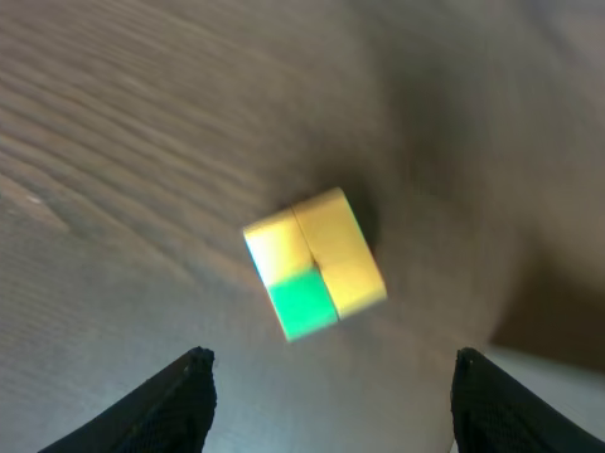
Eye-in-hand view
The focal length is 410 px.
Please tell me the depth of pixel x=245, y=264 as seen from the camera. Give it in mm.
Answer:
about 229 mm
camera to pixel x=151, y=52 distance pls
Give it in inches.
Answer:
about 9.7 in
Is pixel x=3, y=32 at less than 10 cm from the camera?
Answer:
no
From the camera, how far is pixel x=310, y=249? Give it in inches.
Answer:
about 7.2 in
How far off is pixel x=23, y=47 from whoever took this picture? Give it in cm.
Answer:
about 24.3 cm
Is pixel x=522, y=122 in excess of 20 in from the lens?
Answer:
no
